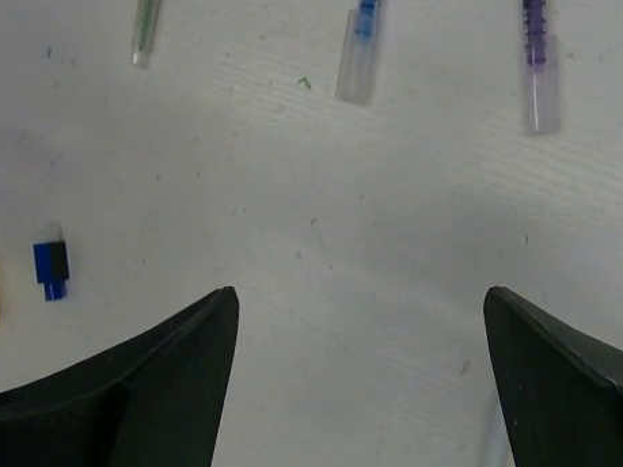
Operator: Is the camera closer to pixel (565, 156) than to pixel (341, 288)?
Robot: Yes
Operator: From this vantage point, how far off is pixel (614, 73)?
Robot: Around 22 centimetres.
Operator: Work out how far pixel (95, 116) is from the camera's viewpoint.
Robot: That's 31 centimetres.
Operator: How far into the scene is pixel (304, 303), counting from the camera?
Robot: The depth is 27 centimetres.
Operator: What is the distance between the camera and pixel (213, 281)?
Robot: The depth is 29 centimetres.
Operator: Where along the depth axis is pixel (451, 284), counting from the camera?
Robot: It's 25 centimetres away.
